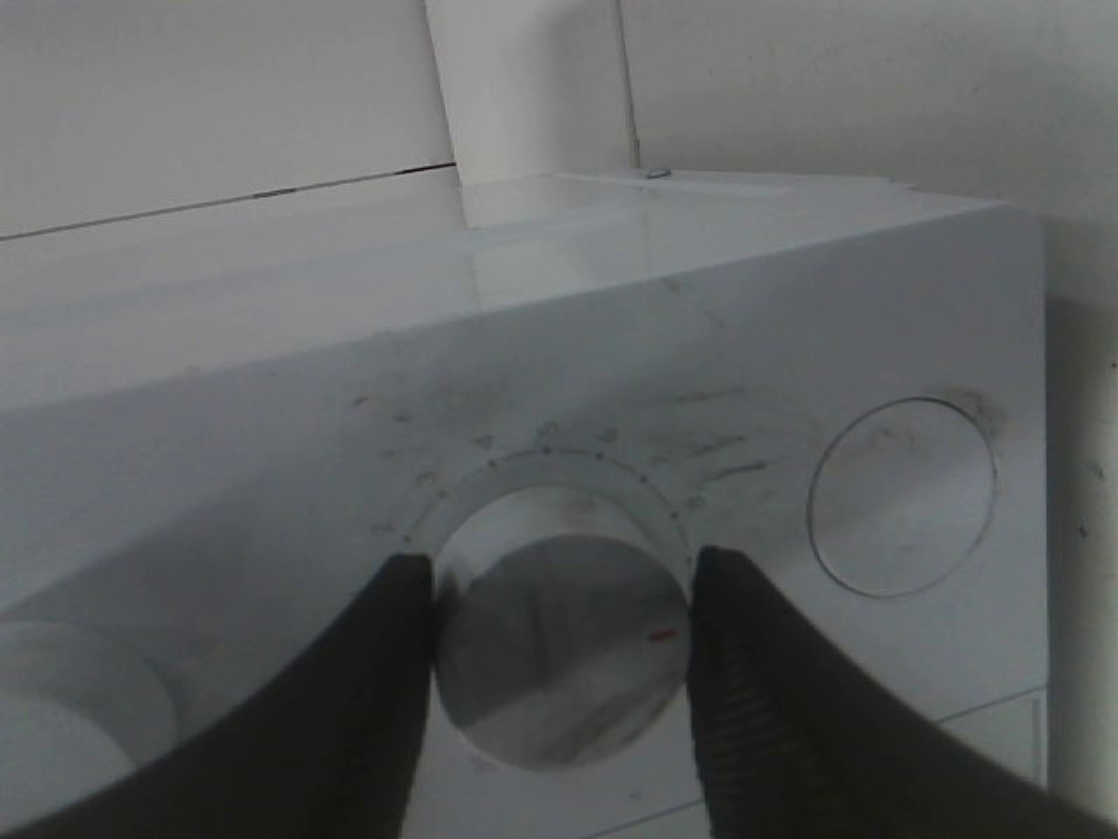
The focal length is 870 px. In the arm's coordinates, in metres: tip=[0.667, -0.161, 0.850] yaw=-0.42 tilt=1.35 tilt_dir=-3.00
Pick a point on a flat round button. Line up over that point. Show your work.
Flat round button: at (900, 499)
Spot straight below the gripper: (559, 612)
Gap right in the picture ≈ -0.010 m (measured in the arm's xy plane; from this camera angle, the point appears right of the landing spot)
Gap up in the picture ≈ -0.014 m (measured in the arm's xy plane; from this camera angle, the point appears above the landing spot)
Picture right, in the arm's axes = (cos(yaw), sin(yaw)) = (cos(-0.42), sin(-0.42)) = (0.913, -0.408)
Picture up, in the arm's axes = (-sin(yaw), cos(yaw)) = (0.408, 0.913)
Move = gap right × picture right + gap up × picture up = -0.010 × (0.913, -0.408) + (-0.014) × (0.408, 0.913) = (-0.015, -0.009) m
New position = tip + move = (0.667, -0.161) + (-0.015, -0.009) = (0.652, -0.170) m
Length of the move = √((-0.015)² + (-0.009)²) = 0.017 m
Lined up already (within 0.02 m)? 0.017 < 0.02, so yes
